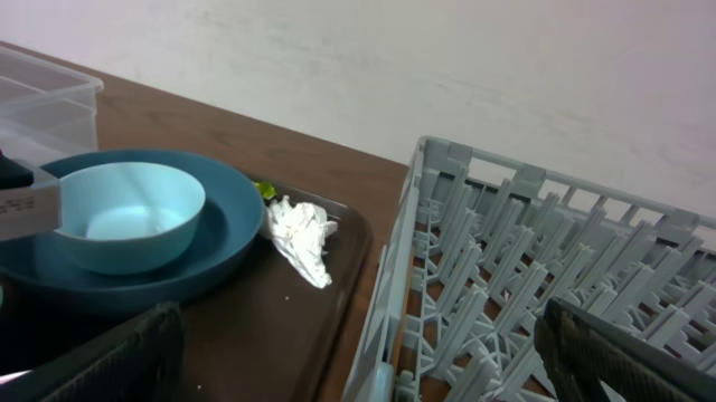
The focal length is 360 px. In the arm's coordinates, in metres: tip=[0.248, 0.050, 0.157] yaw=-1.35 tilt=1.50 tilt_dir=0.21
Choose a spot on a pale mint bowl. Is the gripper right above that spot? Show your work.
Pale mint bowl: at (132, 201)
Where the gripper would land: below the image
Offset right in the image: about -0.193 m
Offset up in the image: about 0.235 m
Image right, in the arm's axes = (cos(yaw), sin(yaw)) = (cos(-1.35), sin(-1.35)) = (0.219, -0.976)
Image up, in the arm's axes = (-sin(yaw), cos(yaw)) = (0.976, 0.219)
Move = offset right * image right + offset up * image up = -0.193 * (0.219, -0.976) + 0.235 * (0.976, 0.219) = (0.187, 0.240) m
New position = tip + move = (0.248, 0.050) + (0.187, 0.240) = (0.435, 0.290) m
Length of the move = sqrt(0.187^2 + 0.240^2) = 0.304 m
Lined up (within 0.02 m)? 0.304 >= 0.02, so no
